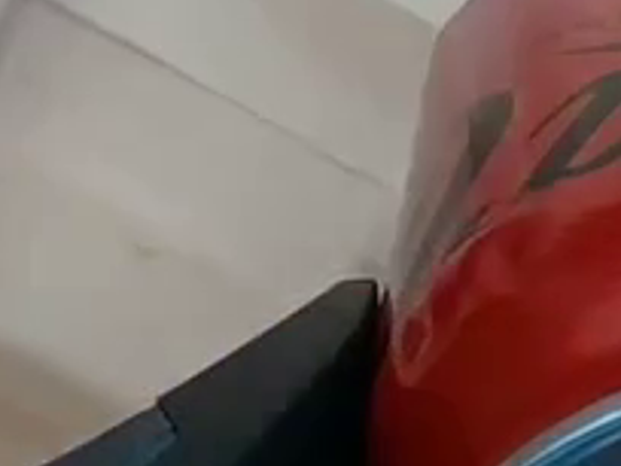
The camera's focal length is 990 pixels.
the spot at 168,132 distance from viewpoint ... 27.3 cm
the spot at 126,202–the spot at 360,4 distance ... 8.3 cm
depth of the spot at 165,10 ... 26.2 cm
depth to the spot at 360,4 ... 25.3 cm
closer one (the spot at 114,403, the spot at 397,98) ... the spot at 397,98
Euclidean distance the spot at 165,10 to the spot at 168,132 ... 3.2 cm
